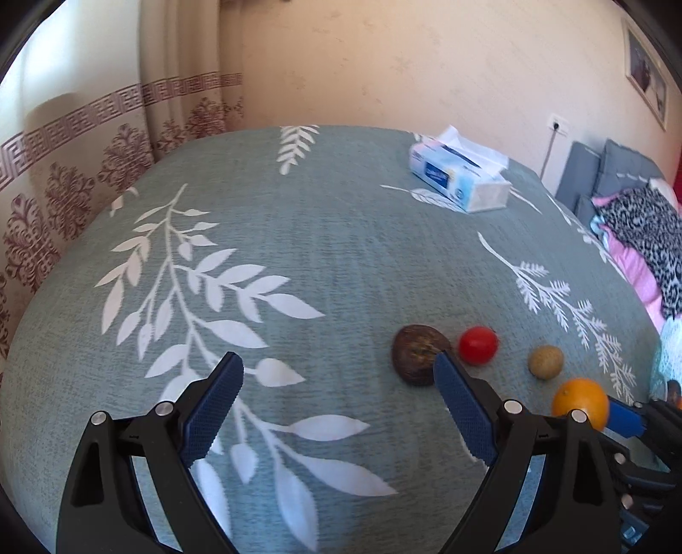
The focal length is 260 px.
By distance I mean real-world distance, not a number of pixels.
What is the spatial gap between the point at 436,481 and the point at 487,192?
0.31m

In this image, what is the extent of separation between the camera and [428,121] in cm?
91.5

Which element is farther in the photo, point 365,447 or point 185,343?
point 185,343

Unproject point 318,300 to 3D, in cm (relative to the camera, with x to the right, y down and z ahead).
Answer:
(-1.4, 1.4, 18.7)

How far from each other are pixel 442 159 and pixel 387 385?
11.43 inches

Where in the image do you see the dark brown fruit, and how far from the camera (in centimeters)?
[420, 354], 13.9 centimeters

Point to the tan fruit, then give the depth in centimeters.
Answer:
(545, 362), 13.5 centimeters

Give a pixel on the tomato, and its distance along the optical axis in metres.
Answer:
(479, 344), 0.145 metres

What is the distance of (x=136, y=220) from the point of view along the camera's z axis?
234mm

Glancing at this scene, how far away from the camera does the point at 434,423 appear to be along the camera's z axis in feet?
0.42

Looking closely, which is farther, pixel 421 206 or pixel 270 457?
pixel 421 206

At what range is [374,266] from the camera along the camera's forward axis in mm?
214

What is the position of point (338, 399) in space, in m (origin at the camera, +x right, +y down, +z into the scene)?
(0.000, 0.067, 0.139)

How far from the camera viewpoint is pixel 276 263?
8.24 inches

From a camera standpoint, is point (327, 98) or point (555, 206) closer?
point (555, 206)

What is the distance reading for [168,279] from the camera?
7.40 inches

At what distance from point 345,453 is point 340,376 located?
0.154ft

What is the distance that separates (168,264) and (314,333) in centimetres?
14.6

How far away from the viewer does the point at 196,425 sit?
65mm

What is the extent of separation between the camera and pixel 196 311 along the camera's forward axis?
6.75 inches
